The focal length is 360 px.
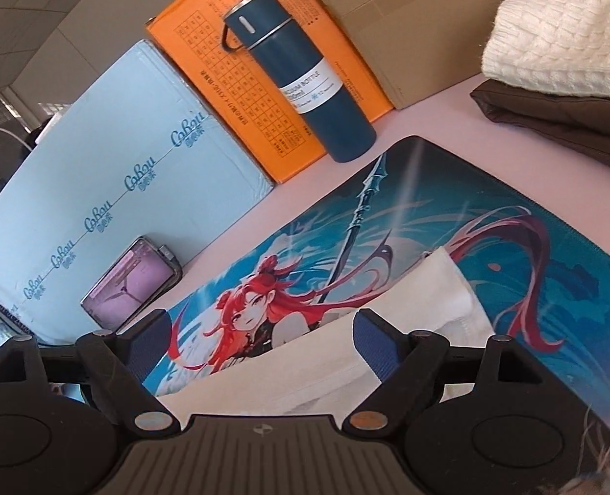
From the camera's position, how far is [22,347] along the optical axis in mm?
65

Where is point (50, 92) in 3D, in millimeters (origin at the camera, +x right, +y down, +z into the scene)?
(-3017, -1858, 3331)

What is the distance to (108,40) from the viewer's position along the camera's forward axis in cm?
319.3

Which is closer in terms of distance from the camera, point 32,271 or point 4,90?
point 32,271

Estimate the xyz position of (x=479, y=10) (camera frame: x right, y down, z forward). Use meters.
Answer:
(0.213, -0.267, 0.323)

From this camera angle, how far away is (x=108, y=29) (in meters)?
3.124

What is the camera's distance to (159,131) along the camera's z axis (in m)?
0.433

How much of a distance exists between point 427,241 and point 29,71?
4.914 metres

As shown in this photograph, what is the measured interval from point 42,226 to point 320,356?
0.446 metres

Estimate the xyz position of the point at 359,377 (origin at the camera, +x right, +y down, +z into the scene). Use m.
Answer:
(0.033, 0.076, 0.204)

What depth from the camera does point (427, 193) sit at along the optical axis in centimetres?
29.8

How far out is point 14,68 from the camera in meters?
2.882

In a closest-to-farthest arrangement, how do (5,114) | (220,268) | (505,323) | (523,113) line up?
1. (505,323)
2. (523,113)
3. (220,268)
4. (5,114)

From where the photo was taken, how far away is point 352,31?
14.71 inches

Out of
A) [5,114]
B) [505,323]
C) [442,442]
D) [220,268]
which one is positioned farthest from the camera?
[5,114]

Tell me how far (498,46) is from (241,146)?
0.347m

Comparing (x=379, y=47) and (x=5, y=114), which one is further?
(x=5, y=114)

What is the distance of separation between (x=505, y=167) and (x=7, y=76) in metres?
4.853

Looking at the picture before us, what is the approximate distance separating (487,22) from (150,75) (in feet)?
1.393

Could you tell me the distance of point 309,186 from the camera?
453mm

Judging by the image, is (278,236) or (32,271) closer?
(278,236)

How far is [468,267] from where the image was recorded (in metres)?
0.219

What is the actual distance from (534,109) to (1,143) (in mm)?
4372
